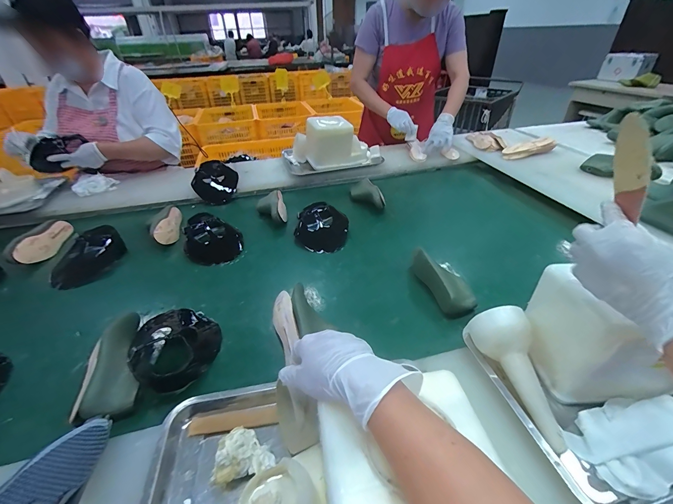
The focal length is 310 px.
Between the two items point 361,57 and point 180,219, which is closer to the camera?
point 180,219

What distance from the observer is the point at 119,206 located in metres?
1.12

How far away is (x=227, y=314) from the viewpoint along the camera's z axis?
68.5cm

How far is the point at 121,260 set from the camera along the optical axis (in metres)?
0.86

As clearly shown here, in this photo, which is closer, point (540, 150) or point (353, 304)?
point (353, 304)

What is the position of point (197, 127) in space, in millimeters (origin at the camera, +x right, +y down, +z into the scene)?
(-1033, -922, 2267)

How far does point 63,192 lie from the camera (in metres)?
1.14

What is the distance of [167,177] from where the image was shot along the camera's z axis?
124.3 cm

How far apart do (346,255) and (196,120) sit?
7.710 feet

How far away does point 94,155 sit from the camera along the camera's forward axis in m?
1.14

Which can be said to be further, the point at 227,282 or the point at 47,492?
the point at 227,282

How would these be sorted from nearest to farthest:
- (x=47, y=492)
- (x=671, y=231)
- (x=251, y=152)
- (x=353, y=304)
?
(x=47, y=492)
(x=353, y=304)
(x=671, y=231)
(x=251, y=152)

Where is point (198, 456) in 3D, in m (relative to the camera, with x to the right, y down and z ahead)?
(-0.183, 0.272, 0.406)

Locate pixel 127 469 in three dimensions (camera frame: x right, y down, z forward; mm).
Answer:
(-274, 286, 400)

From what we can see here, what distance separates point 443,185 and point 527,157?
14.10 inches

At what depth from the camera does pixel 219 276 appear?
2.643 feet

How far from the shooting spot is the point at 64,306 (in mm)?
734

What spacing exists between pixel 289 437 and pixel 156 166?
1.37 metres

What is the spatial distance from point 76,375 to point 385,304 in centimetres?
62.3

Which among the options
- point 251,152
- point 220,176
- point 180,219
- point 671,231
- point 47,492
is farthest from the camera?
point 251,152

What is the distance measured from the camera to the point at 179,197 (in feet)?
3.75

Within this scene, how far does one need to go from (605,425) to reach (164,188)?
4.391 feet

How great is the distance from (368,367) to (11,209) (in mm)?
1396
